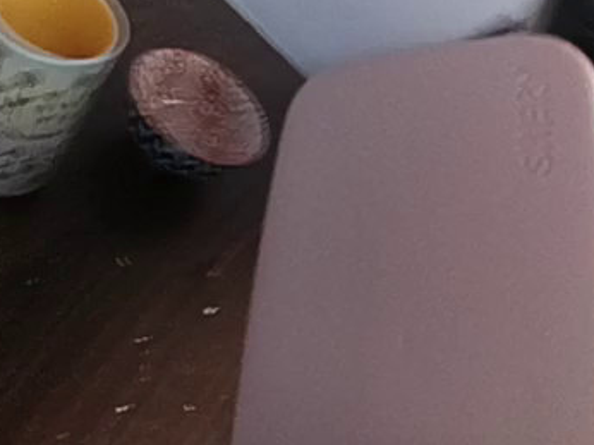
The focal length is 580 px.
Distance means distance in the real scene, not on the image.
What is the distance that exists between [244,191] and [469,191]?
410 millimetres

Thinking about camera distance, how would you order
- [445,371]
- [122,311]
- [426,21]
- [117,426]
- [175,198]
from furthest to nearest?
[426,21] > [175,198] > [122,311] > [117,426] > [445,371]

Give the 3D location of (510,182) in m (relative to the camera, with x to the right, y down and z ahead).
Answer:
(0.033, -0.006, 0.086)

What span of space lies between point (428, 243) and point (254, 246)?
1.232 feet

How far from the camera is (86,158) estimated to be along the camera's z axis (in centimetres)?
40.4

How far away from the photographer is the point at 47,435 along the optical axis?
0.899ft

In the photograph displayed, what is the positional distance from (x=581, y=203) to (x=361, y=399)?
0.146 feet

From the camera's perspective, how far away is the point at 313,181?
10.1cm

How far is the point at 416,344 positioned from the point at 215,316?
1.053 ft

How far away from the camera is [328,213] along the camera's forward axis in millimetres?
97

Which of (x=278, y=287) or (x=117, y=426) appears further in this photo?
(x=117, y=426)

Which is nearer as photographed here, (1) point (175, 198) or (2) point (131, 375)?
(2) point (131, 375)

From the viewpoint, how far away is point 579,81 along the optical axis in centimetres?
8.7

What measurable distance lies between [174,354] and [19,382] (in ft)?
0.337

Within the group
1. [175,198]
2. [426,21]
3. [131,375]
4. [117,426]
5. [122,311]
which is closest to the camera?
[117,426]

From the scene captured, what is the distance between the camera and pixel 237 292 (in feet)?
1.373

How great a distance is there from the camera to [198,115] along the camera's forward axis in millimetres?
478

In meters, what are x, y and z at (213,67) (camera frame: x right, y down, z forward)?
(-0.072, -0.127, 0.468)

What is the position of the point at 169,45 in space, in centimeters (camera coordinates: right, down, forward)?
(-13.0, -17.1, 54.6)

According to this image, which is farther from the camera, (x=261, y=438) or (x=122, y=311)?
(x=122, y=311)

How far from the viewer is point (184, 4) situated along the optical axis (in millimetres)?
611

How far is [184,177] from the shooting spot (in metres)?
0.454

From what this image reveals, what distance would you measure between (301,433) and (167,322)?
296mm
